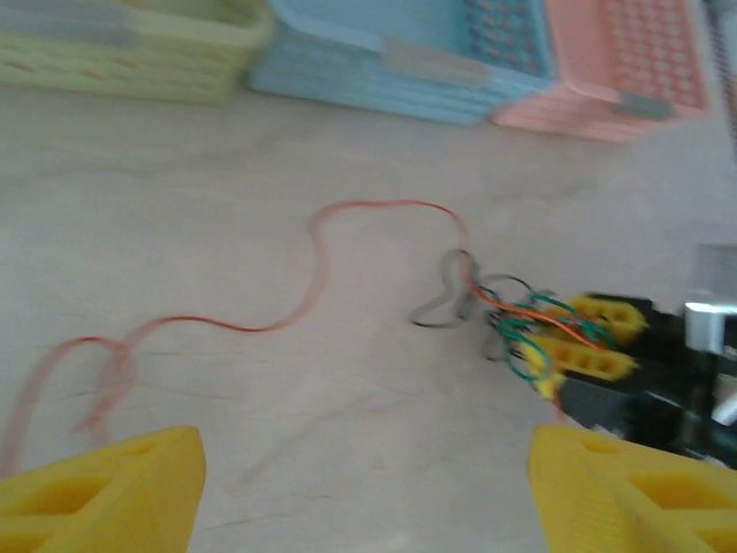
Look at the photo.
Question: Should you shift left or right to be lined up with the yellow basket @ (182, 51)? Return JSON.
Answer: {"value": "left"}

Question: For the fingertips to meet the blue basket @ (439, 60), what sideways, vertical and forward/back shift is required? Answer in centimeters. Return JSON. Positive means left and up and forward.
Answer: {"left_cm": -4.5, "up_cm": 7.1, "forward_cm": 22.7}

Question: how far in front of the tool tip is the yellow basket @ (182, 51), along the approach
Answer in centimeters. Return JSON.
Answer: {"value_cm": 17.9}

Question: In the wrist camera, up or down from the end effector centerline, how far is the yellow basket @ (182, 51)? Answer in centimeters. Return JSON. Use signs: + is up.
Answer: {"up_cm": 7.6}

